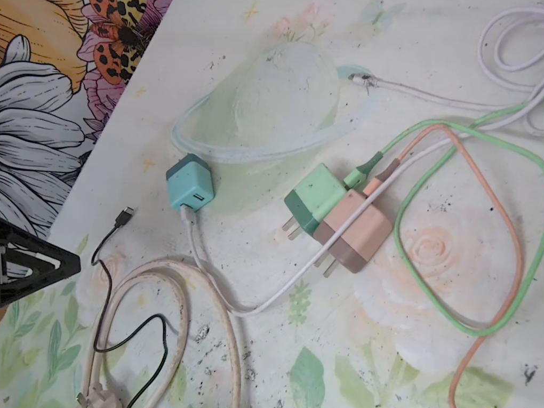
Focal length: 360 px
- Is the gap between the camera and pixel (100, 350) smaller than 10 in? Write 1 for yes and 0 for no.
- 0
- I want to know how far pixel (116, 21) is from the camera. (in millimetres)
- Estimated at 669 mm.
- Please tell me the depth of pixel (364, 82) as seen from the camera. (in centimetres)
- It's about 33.6 cm away.
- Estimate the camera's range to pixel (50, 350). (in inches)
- 18.9 in or so.
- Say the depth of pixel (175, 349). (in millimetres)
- Maybe 353 mm.
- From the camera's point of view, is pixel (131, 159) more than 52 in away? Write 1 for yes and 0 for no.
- 0
